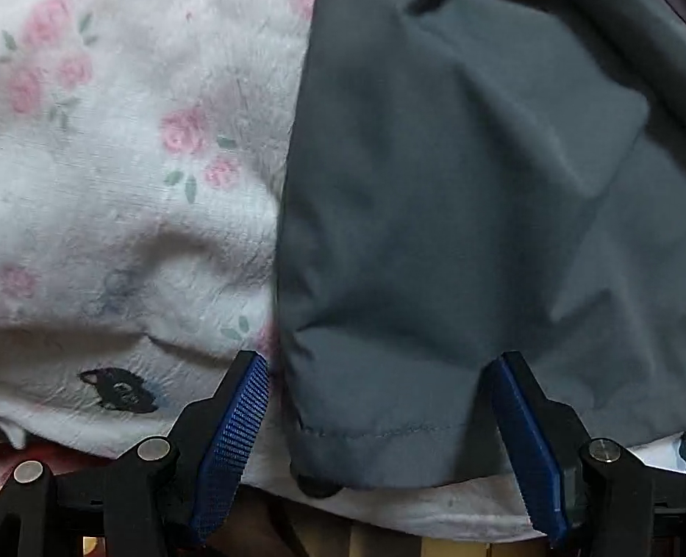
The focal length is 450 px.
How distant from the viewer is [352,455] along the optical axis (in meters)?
0.107

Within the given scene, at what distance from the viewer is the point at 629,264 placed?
0.364ft

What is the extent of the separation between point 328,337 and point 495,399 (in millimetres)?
44

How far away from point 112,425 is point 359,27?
13.2cm

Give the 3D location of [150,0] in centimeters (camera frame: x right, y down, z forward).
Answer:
(-4.4, -6.0, 7.9)

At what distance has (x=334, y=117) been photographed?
0.299 ft

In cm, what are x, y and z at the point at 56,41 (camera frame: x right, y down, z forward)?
(-6.4, -5.0, 7.5)

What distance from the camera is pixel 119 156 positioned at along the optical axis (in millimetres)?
87

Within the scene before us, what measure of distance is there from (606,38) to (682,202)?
57 mm

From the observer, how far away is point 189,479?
0.071 meters

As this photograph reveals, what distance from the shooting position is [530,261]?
3.89 inches

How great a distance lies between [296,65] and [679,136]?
4.53 inches

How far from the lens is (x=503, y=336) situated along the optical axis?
107 mm

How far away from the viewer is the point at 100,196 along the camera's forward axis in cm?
8.8

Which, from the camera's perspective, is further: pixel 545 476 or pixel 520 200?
pixel 520 200

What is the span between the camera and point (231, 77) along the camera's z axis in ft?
0.291

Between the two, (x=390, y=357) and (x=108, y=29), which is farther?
(x=390, y=357)

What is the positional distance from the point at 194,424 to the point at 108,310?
38mm

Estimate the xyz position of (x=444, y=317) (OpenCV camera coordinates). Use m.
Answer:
(0.024, 0.009, 0.104)

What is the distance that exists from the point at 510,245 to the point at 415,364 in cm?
3.7
